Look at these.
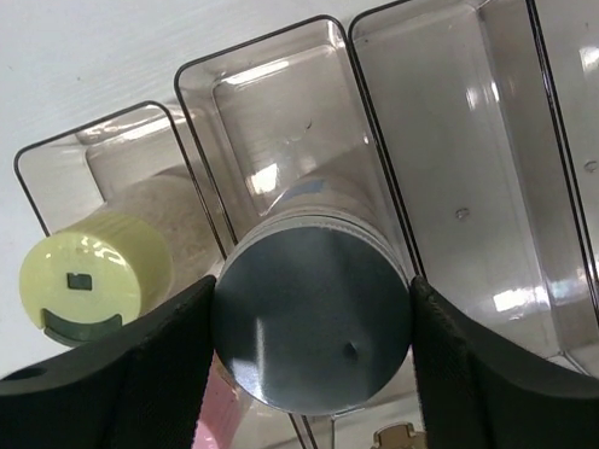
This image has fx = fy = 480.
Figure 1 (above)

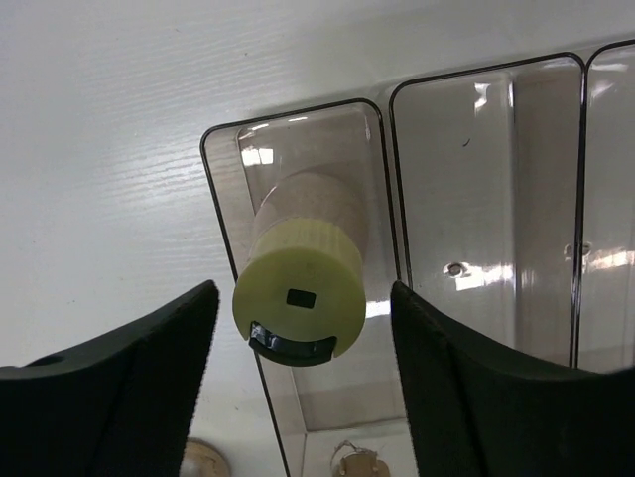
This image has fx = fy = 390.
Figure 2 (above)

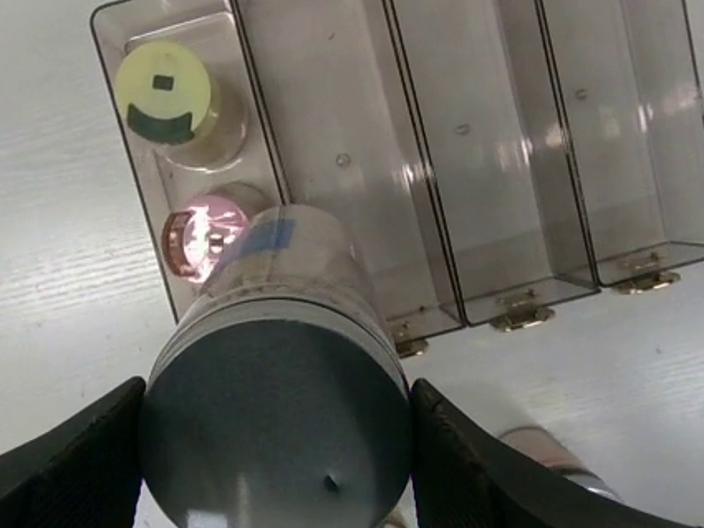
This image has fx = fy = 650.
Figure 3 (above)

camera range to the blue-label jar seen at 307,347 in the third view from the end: 13.4 cm
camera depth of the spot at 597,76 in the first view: 25.4 cm
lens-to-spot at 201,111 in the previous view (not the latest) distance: 22.0 cm
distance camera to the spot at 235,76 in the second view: 21.4 cm
